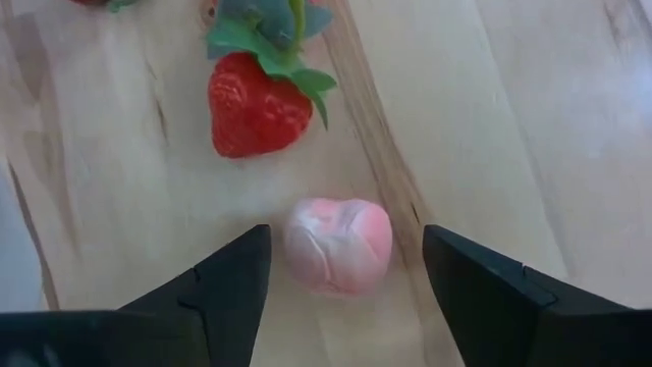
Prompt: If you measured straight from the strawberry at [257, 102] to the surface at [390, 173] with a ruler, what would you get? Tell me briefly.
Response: Straight line: 2.1 in.

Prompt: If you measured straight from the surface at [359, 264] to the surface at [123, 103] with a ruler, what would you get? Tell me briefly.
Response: Straight line: 4.0 in.

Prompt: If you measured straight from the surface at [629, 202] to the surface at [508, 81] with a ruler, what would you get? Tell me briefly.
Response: Straight line: 2.4 in.

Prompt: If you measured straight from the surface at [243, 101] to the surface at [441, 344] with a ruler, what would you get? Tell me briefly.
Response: Straight line: 4.1 in.

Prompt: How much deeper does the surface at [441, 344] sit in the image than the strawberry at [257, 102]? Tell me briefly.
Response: Approximately 1.0 in.

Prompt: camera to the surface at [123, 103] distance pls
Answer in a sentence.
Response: I'd estimate 4.7 in.

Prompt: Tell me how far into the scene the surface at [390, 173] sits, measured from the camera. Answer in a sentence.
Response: The surface at [390, 173] sits about 4.7 in away.

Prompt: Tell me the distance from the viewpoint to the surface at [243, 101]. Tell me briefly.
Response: 3.6 in or so.

